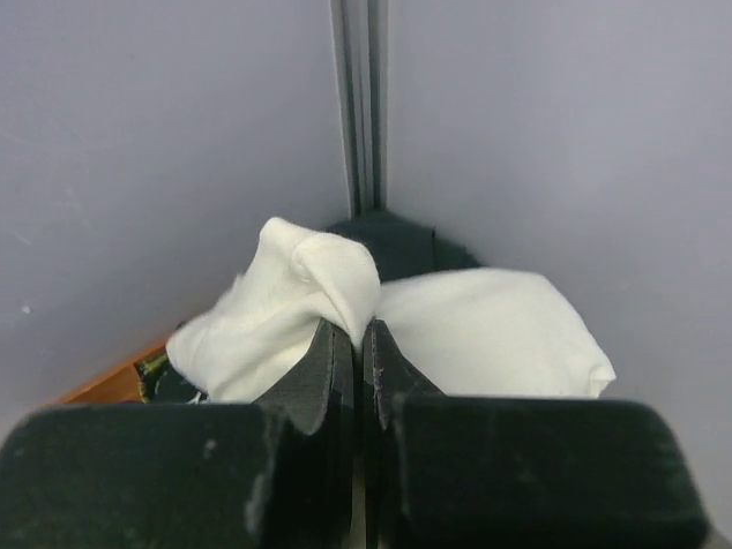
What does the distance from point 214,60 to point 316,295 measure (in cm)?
23.9

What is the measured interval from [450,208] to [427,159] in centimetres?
4.7

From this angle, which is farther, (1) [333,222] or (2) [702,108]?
(1) [333,222]

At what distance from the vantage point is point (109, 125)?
0.28 metres

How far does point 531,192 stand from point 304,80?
194 millimetres

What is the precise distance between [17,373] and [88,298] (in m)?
0.08

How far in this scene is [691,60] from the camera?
19.8 centimetres

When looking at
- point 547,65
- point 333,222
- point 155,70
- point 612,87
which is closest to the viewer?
point 612,87

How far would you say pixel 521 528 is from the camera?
2.9 centimetres

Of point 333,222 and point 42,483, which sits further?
point 333,222

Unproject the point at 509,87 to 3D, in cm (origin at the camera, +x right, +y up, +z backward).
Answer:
(8.9, 11.7, -28.1)

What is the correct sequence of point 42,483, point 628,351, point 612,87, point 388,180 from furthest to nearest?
point 388,180
point 628,351
point 612,87
point 42,483

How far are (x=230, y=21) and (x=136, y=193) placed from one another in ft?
0.44

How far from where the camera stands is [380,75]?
1.203 feet

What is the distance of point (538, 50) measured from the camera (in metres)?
0.25

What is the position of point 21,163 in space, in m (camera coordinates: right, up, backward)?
(-0.201, 0.065, -0.262)

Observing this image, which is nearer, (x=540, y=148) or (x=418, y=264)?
(x=540, y=148)

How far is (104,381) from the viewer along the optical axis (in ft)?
1.35

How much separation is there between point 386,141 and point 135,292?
10.12 inches

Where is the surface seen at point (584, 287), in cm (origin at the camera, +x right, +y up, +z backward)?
(15.8, -1.0, -32.6)

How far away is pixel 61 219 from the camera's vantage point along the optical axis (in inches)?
11.78

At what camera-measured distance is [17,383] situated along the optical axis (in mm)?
358

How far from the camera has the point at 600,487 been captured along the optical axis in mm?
31
